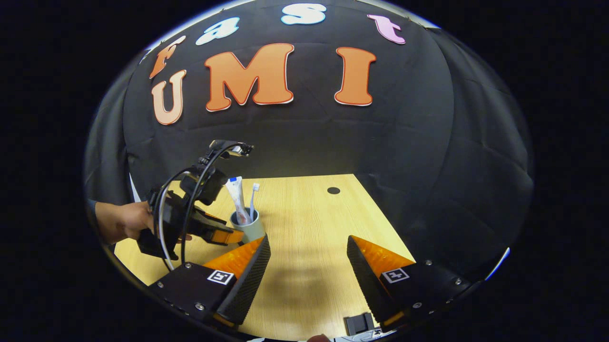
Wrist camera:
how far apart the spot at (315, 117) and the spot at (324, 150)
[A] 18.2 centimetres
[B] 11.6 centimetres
A
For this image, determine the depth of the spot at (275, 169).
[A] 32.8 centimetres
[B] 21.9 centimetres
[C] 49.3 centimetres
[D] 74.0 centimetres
D
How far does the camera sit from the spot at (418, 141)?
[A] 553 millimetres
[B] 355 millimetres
A
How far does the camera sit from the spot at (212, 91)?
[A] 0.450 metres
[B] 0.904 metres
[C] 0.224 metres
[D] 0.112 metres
A
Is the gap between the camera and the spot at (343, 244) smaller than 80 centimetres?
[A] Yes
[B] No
A
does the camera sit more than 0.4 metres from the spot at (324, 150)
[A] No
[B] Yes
B
